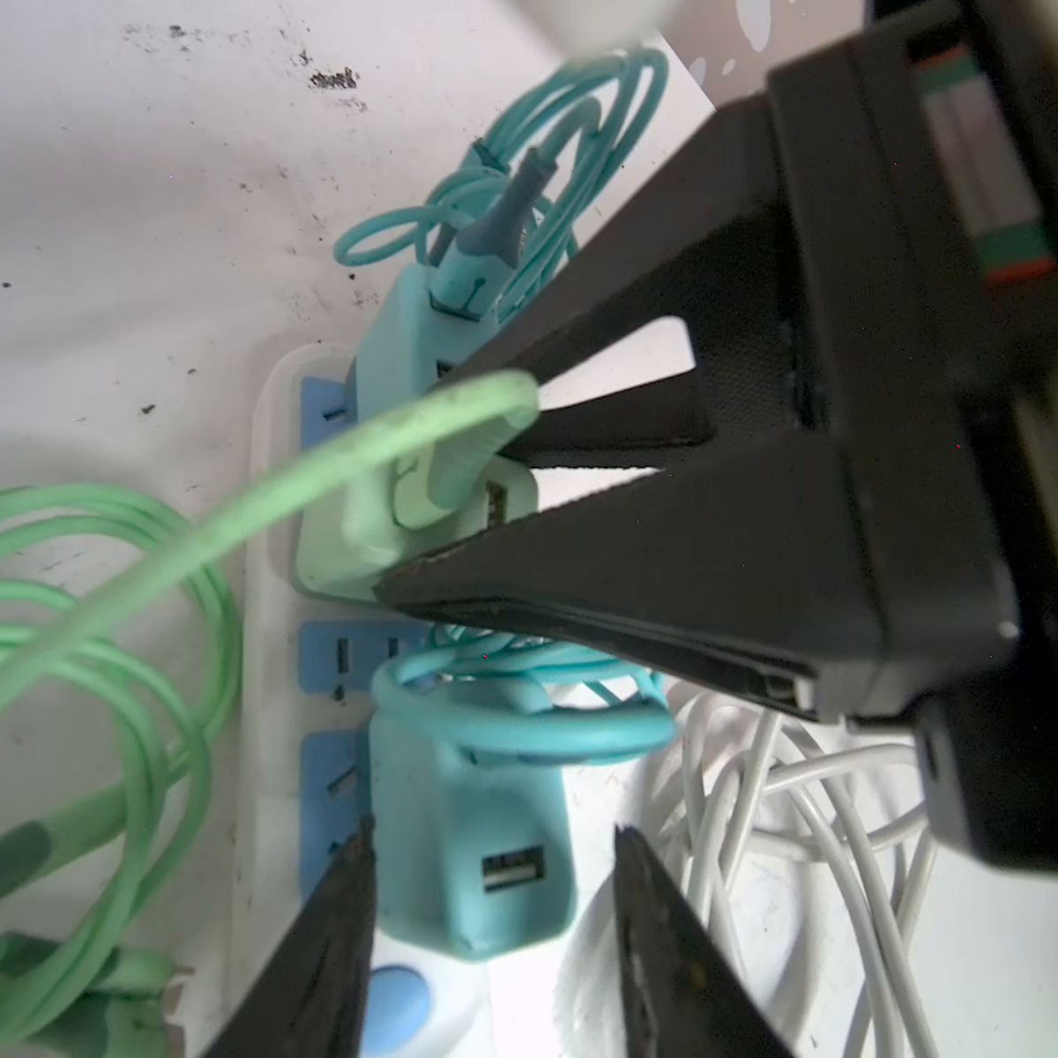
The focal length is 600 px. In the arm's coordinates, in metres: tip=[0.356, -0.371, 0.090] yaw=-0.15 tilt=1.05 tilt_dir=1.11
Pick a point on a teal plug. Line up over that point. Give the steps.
Teal plug: at (473, 823)
Where the gripper would land: (464, 854)
Gap right in the image ≈ 0.001 m
Gap up in the image ≈ 0.004 m
Image right, in the arm's axes = (cos(yaw), sin(yaw)) = (cos(-0.15), sin(-0.15)) = (0.989, -0.149)
Image up, in the arm's axes = (-sin(yaw), cos(yaw)) = (0.149, 0.989)
Move = gap right × image right + gap up × image up = 0.001 × (0.989, -0.149) + 0.004 × (0.149, 0.989) = (0.002, 0.004) m
Target = tip + move = (0.356, -0.371) + (0.002, 0.004) = (0.358, -0.367) m
Length of the move = √(0.002² + 0.004²) = 0.004 m
Lined up before moving (within 0.02 m)? 0.004 < 0.02, so yes
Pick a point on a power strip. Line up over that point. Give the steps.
Power strip: at (273, 641)
Where the gripper would land: (464, 854)
Gap right in the image ≈ -0.031 m
Gap up in the image ≈ 0.044 m
Image right, in the arm's axes = (cos(yaw), sin(yaw)) = (cos(-0.15), sin(-0.15)) = (0.989, -0.149)
Image up, in the arm's axes = (-sin(yaw), cos(yaw)) = (0.149, 0.989)
Move = gap right × image right + gap up × image up = -0.031 × (0.989, -0.149) + 0.044 × (0.149, 0.989) = (-0.024, 0.048) m
Target = tip + move = (0.356, -0.371) + (-0.024, 0.048) = (0.332, -0.323) m
Length of the move = √((-0.024)² + 0.048²) = 0.054 m
Lined up before moving (within 0.02 m)? 0.054 ≥ 0.02, so no
